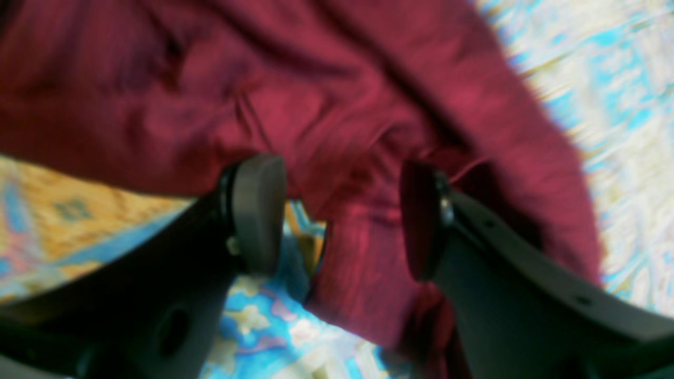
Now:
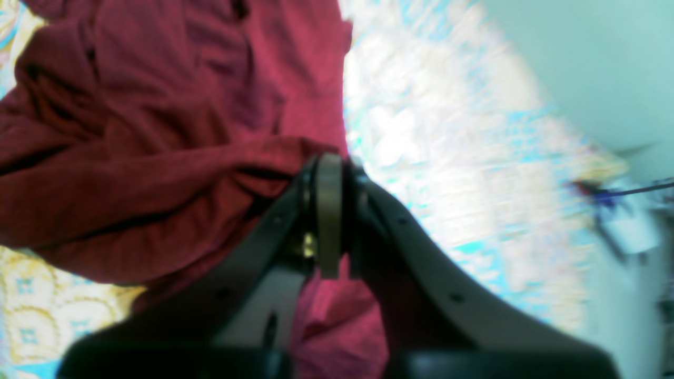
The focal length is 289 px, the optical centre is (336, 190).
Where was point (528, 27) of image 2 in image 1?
out of view
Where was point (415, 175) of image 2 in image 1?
out of view
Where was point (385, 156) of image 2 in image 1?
out of view
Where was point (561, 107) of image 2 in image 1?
out of view
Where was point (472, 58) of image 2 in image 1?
out of view
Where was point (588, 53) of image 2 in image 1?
out of view
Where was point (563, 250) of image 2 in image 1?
out of view
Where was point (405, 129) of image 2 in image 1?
out of view
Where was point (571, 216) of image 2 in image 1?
out of view
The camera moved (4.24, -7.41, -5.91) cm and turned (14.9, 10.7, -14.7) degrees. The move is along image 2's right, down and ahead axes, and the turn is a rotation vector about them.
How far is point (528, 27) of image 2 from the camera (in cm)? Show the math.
Same point in image 1: out of view, so can't triangulate
Depth by eye ≈ 46.9 cm
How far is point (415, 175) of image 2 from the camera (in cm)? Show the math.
Same point in image 1: out of view, so can't triangulate
Depth by eye ≈ 33.6 cm
